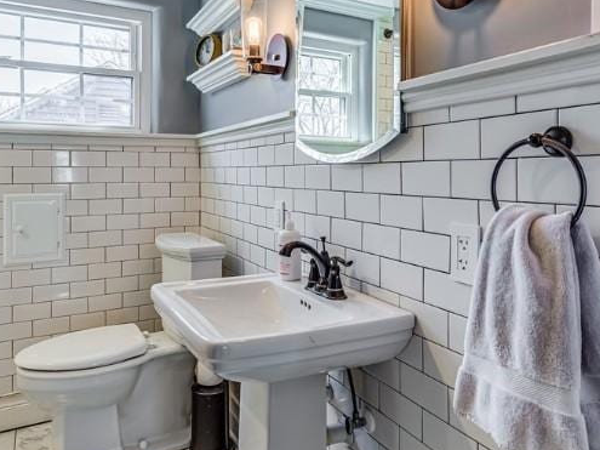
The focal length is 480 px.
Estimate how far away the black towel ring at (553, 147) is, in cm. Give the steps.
Edges: (571, 134), (572, 222)
True size ≈ 15.8 cm
Size in pixels = √((572 - 571)² + (222 - 134)²) = 88 px
Distance = focal length · true size / size in pixels = 480 · 15.8 / 88 = 86.2 cm
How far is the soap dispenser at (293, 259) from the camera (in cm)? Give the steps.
Edges: (289, 218), (289, 282)
True size ≈ 21.6 cm
Size in pixels = 282 - 218 = 64 px
Distance = focal length · true size / size in pixels = 480 · 21.6 / 64 = 162.0 cm
